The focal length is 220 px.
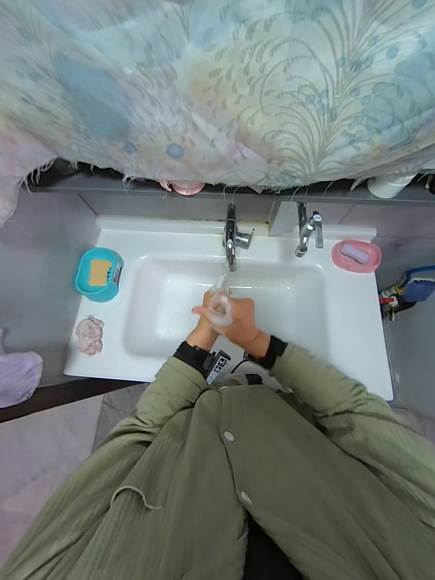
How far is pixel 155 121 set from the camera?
0.288 metres

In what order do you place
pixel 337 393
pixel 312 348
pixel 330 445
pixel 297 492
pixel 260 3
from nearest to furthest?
pixel 260 3, pixel 297 492, pixel 330 445, pixel 337 393, pixel 312 348

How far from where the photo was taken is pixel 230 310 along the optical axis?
0.387m

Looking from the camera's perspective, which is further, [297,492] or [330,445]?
[330,445]

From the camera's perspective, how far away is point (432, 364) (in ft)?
3.424

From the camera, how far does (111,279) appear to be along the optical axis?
0.677 meters

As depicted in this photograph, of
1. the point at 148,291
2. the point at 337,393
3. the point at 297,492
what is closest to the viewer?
the point at 297,492

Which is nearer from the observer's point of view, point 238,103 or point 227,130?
point 238,103

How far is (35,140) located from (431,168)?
0.638 metres

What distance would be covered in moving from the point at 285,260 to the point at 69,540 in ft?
2.392

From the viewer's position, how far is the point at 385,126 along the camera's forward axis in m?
0.256

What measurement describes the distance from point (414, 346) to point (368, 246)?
828mm

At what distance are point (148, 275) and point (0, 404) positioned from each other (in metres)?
0.483

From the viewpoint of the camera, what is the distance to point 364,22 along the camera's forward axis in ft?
0.654

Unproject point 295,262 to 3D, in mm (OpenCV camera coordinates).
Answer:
(257, -91, 733)

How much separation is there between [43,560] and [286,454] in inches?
9.89

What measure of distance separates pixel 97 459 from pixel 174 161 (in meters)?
0.439

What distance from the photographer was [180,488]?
0.719 ft

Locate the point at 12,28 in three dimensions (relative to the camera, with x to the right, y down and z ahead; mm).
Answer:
(-208, -266, 225)

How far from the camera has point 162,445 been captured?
29.7 cm

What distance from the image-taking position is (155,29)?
8.46 inches

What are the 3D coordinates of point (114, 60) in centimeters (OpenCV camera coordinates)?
(-11.0, -24.4, 23.5)

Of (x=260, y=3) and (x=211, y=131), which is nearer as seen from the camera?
(x=260, y=3)
